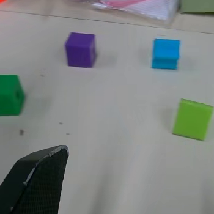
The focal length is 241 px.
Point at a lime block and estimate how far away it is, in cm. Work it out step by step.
Position in the image: (193, 118)
Edge pixels: (188, 137), (197, 102)
Span in pixels = sqrt((197 - 188)^2 + (137 - 102)^2) = 36 px
Real span: about 3.2 cm
Depth = focal length * real span / span in pixels = 241 * 3.2 / 36 = 21.4 cm
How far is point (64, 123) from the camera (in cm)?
22.5
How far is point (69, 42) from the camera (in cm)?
26.6
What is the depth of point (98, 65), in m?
0.286
